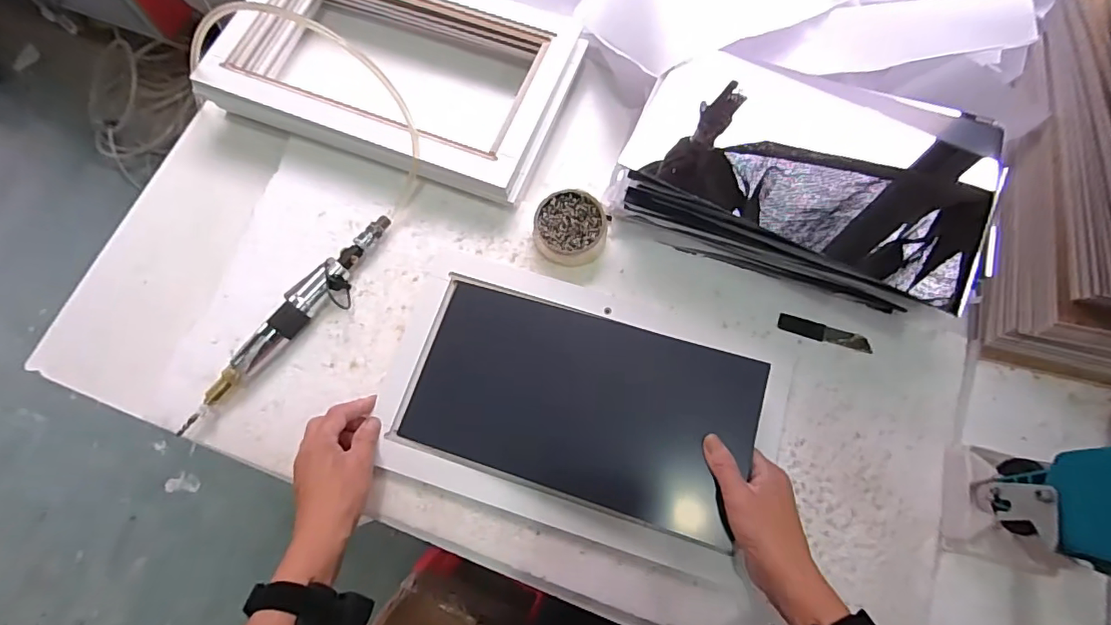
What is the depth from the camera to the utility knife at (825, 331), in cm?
60.3
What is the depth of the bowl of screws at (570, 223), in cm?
62.9
